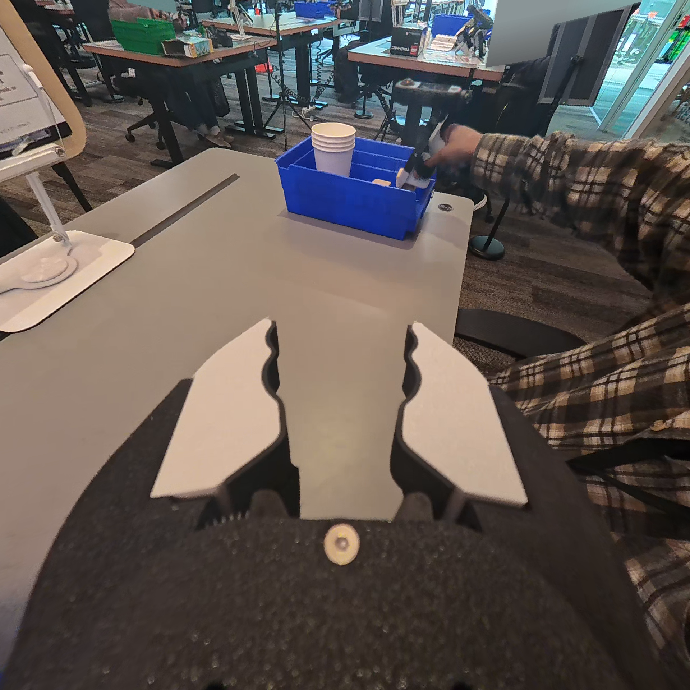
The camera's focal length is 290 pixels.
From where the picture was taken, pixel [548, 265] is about 184 centimeters away.
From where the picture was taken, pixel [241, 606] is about 4 centimeters away.
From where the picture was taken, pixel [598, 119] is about 392 centimeters away.
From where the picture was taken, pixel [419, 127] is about 176 centimeters away.
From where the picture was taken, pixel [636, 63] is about 342 centimeters away.
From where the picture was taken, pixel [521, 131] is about 167 centimeters away.
